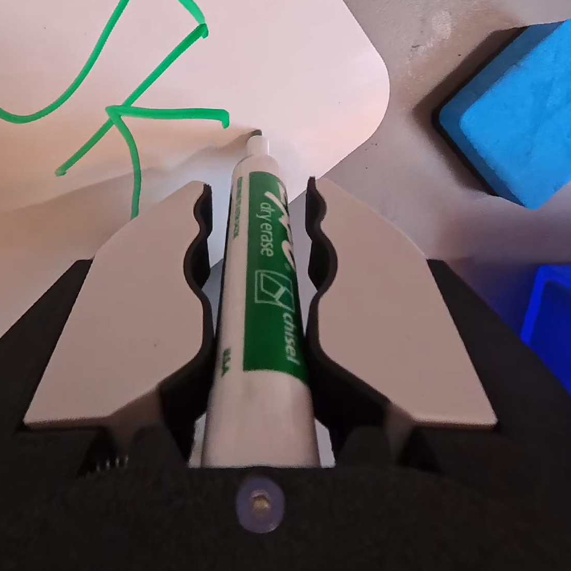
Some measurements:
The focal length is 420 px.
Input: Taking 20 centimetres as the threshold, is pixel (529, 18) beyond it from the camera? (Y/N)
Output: N.
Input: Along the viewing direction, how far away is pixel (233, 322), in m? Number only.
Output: 0.081
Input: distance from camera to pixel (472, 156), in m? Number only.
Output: 0.156
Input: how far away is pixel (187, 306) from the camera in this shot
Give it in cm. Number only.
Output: 8.3
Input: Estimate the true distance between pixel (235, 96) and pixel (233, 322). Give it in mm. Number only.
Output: 97
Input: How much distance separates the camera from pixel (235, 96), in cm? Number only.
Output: 14.1
